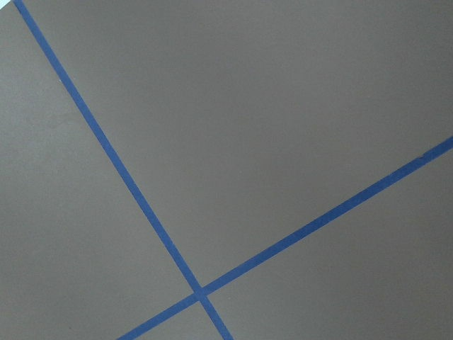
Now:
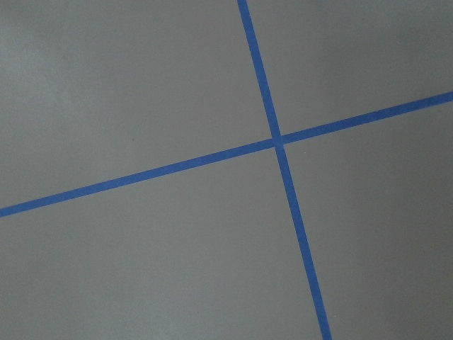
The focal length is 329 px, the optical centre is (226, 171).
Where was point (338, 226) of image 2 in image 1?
out of view
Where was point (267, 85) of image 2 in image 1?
[172, 243]
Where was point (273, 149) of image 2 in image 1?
[199, 302]
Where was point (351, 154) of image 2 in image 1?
[274, 287]
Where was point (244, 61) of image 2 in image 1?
[143, 227]
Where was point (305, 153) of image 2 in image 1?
[230, 298]
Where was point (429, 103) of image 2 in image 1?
[333, 215]
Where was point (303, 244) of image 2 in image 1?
out of view
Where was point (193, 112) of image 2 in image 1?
[113, 288]
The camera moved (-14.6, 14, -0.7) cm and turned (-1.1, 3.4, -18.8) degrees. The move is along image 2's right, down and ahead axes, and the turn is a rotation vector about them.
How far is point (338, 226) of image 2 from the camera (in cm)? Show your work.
Match in image 1: out of view, so can't triangulate
Depth by eye: about 36.0 cm
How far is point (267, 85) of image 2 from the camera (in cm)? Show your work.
Match in image 1: (172, 243)
Lens distortion: small
Corrected for the turn = (172, 243) rotated by (1.1, -3.4, 18.8) degrees = (133, 213)
Disparity in x = 133 - 267 = -134 px
Pixels from centre = 133 - 226 = -93 px
Depth = (focal length * move right - pixels from centre * move ahead) / disparity = (329 * (-14.6) - (-93) * (-0.7)) / (-134) = (-4803.4 - 65.1) / (-134) = -4868.5 / (-134) = 36.3 cm
